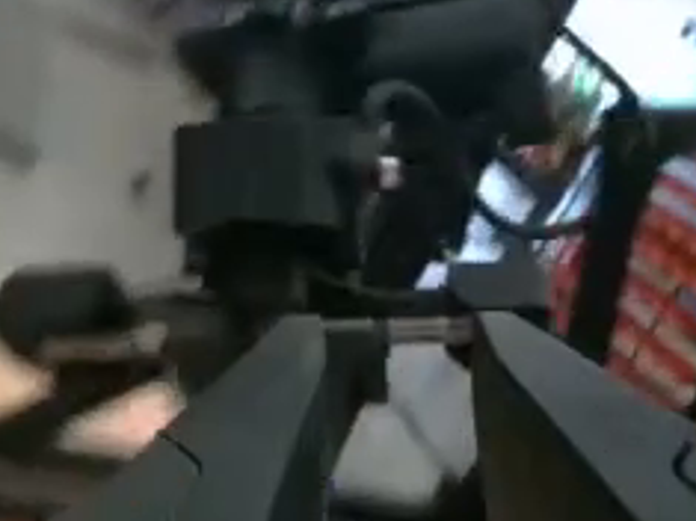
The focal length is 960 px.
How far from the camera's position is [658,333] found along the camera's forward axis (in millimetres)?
3386

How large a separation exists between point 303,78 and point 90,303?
0.362ft

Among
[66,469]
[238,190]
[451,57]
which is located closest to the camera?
[238,190]

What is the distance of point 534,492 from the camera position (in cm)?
8.8

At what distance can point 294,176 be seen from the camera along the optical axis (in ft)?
0.921

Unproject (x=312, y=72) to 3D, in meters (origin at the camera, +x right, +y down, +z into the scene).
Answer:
(-0.013, -0.069, 0.350)

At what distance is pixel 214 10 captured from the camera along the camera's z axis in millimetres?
356

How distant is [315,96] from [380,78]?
25 mm

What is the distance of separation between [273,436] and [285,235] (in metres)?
0.235

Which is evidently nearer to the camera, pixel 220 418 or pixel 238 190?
pixel 220 418

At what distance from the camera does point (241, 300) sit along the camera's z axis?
1.020ft

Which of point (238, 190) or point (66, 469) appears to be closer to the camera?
point (238, 190)

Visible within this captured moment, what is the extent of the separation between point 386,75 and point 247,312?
4.10 inches

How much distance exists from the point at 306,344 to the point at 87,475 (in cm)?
58.4

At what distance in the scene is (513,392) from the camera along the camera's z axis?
91 mm

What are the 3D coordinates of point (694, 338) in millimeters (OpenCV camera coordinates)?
(1179, 264, 3320)

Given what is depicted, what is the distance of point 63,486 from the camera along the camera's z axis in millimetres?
620

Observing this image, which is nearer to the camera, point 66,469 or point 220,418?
point 220,418

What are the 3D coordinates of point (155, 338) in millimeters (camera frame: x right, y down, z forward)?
(-64, 26, 320)

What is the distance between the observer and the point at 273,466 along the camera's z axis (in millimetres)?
68

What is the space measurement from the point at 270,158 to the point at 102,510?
223mm

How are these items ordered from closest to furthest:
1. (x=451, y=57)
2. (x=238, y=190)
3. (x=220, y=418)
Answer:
(x=220, y=418) < (x=238, y=190) < (x=451, y=57)

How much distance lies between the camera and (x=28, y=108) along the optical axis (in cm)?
108.0
